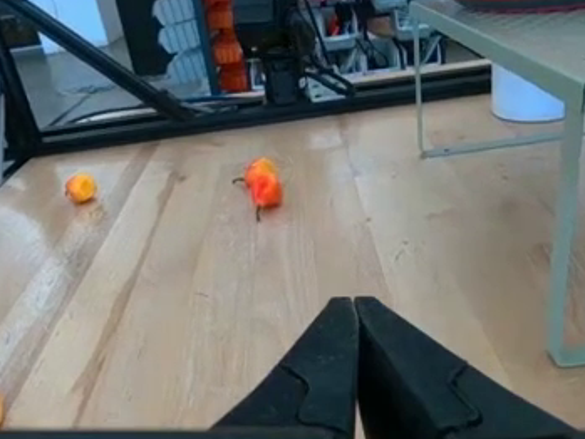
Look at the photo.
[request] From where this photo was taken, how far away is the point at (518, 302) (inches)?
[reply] 13.4 inches.
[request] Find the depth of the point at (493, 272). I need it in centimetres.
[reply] 37.2 centimetres.
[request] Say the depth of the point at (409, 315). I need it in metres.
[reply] 0.343 metres.
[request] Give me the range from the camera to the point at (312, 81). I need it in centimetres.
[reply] 76.5 centimetres.
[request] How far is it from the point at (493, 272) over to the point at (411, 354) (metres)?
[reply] 0.320 metres.
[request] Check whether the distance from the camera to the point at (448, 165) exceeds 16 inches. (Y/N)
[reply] Y.
